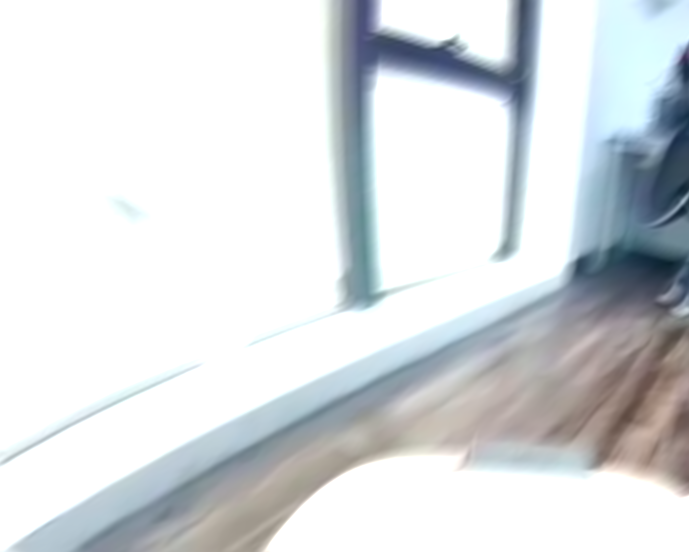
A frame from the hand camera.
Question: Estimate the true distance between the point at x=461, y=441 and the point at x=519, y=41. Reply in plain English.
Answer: My estimate is 170 cm.

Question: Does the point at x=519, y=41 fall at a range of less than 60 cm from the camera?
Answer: no

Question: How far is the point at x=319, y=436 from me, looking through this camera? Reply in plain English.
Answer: Looks like 81 cm.

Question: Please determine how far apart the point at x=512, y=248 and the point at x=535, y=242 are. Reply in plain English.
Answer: My estimate is 13 cm.

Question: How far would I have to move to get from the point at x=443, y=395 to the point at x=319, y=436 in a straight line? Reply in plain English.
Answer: Looks like 32 cm.

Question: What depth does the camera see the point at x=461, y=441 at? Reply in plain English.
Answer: I'd estimate 72 cm.

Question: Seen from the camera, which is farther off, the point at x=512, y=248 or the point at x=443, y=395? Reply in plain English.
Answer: The point at x=512, y=248 is deeper.

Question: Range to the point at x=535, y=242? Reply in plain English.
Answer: The depth is 171 cm.

